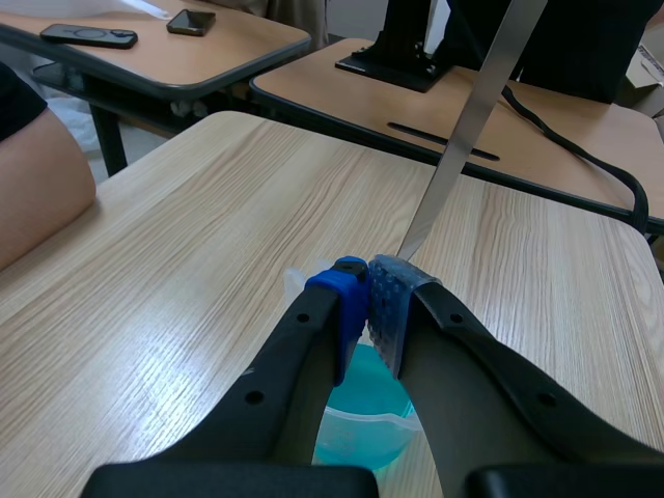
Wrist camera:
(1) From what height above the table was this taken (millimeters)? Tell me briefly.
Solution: The camera is at 274 mm.
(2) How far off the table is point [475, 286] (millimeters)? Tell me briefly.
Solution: It's 0 mm up.
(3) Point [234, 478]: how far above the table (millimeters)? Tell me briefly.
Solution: It's 228 mm up.
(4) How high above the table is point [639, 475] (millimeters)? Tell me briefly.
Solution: Its height is 230 mm.
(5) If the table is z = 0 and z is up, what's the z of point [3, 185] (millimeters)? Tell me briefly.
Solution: It's 64 mm up.
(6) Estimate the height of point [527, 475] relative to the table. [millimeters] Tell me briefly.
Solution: Its height is 230 mm.
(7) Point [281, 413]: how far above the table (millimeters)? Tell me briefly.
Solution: Its height is 214 mm.
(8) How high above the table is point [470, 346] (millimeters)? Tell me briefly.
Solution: It's 215 mm up.
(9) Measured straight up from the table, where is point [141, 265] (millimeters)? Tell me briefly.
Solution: It's 0 mm up.
